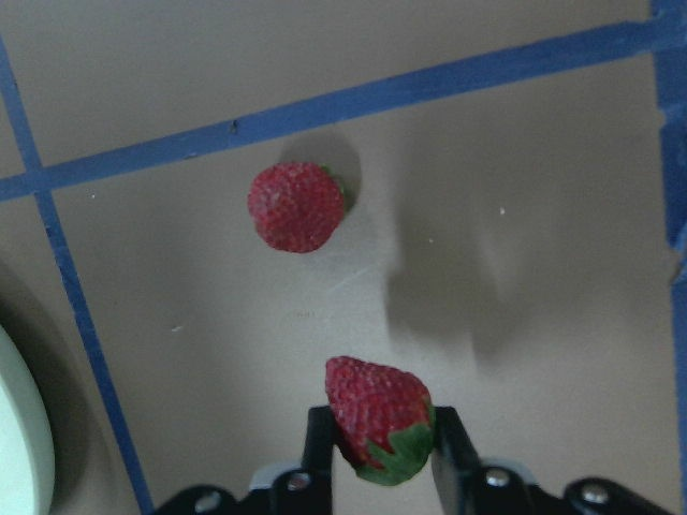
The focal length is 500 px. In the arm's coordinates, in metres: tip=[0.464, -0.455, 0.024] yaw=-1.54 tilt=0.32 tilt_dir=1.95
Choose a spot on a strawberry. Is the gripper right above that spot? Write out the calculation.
Strawberry: at (382, 408)
Going straight down, the gripper lands at: (382, 438)
Gap right in the picture ≈ 0.004 m
Gap up in the picture ≈ 0.019 m
Picture right, in the arm's axes = (cos(yaw), sin(yaw)) = (cos(-1.54), sin(-1.54)) = (0.031, -1.000)
Picture up, in the arm's axes = (-sin(yaw), cos(yaw)) = (1.000, 0.031)
Move = gap right · picture right + gap up · picture up = 0.004 · (0.031, -1.000) + 0.019 · (1.000, 0.031) = (0.019, -0.003) m
New position = tip + move = (0.464, -0.455) + (0.019, -0.003) = (0.483, -0.458) m
Distance to move = √(0.019² + (-0.003)²) = 0.019 m
Lined up (within 0.02 m)? 0.019 < 0.02, so yes
